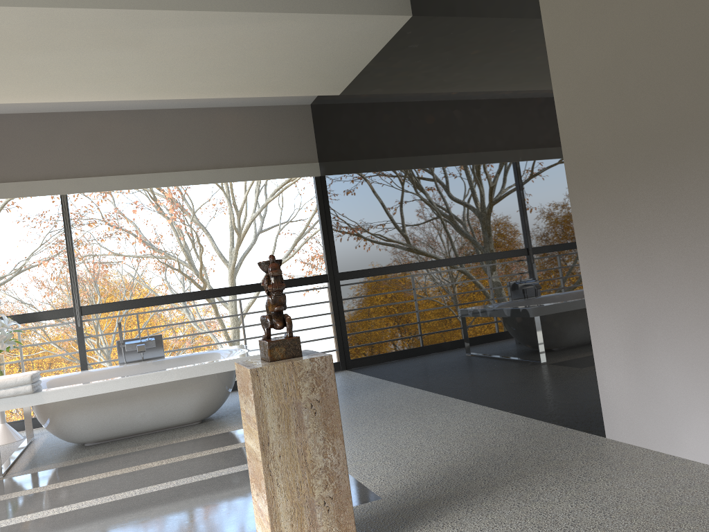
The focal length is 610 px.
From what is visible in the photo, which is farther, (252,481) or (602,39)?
(602,39)

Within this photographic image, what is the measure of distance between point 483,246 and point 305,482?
88.4 inches

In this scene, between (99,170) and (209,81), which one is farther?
(99,170)

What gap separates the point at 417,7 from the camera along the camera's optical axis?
4.33 m

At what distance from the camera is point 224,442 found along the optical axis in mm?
4090

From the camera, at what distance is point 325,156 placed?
6622mm

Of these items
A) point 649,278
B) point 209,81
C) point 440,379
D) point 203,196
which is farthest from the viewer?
point 203,196

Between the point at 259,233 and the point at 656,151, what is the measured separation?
18.9m

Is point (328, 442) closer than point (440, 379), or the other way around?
point (328, 442)

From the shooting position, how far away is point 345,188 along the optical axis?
20.2 ft

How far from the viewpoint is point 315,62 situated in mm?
5071

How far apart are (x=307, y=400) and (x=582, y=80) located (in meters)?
2.00

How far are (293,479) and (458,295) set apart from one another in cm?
246

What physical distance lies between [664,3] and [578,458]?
1969 mm

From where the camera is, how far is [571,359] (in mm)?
3224

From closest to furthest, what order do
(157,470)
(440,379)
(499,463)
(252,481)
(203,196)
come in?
(252,481) < (499,463) < (157,470) < (440,379) < (203,196)

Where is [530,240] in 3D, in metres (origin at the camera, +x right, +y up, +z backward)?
(0.98, 0.11, -3.44)

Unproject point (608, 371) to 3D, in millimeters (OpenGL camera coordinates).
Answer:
(1234, -542, -2977)

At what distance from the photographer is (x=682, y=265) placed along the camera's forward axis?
2510mm

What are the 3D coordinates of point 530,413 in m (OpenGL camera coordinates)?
(1.04, -0.91, -3.63)

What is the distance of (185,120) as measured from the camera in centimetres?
644

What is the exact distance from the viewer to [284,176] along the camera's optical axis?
6728mm

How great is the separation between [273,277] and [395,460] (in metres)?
1.46
